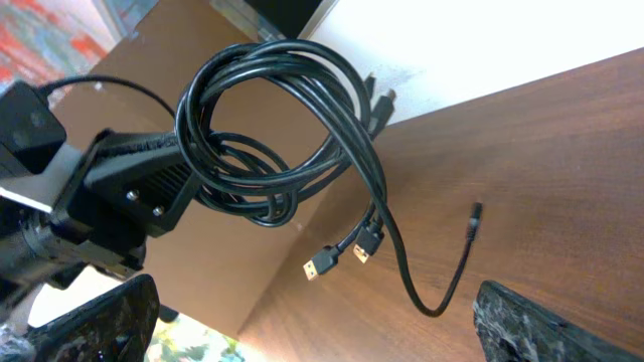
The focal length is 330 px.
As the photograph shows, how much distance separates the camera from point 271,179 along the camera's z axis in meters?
0.206

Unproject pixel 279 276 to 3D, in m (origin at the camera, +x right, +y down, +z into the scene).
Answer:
(-0.129, 0.309, 1.046)

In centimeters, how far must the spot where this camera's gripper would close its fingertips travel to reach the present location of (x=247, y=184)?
12.4

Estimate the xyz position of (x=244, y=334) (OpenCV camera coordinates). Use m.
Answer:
(-0.229, 0.470, 0.987)

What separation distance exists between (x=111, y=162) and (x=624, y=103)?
22.85 inches

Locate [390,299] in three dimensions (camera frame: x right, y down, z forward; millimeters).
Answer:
(122, 206, 560)

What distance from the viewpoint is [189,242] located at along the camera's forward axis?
39.18 inches

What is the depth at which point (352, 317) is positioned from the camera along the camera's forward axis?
2.016 feet

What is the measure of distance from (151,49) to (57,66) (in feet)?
6.454

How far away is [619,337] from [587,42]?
16.70 inches

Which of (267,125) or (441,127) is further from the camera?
(267,125)

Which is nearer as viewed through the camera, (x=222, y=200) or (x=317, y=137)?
(x=222, y=200)

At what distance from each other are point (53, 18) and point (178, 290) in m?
2.452

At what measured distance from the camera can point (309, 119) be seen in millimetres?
1143

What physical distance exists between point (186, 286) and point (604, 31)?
1104 mm

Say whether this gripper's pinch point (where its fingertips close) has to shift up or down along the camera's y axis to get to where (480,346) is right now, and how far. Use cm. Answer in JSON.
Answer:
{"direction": "down", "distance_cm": 16.4}

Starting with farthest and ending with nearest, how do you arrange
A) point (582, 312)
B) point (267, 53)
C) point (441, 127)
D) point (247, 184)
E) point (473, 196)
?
1. point (441, 127)
2. point (473, 196)
3. point (582, 312)
4. point (247, 184)
5. point (267, 53)

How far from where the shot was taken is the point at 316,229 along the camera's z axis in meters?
1.028

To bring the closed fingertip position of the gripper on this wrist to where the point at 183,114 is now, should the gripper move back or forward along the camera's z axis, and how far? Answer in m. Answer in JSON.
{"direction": "forward", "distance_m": 0.086}

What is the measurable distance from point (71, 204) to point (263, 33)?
3.634 feet

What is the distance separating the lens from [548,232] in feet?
1.314

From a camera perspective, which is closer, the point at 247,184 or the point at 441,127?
the point at 247,184

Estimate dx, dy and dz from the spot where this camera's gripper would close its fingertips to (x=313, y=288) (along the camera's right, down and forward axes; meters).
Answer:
(-0.015, 0.236, 0.720)

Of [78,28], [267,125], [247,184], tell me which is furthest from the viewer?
[78,28]

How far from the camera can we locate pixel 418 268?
1.807 ft

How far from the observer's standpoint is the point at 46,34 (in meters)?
2.277

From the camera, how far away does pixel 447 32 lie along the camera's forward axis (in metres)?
0.622
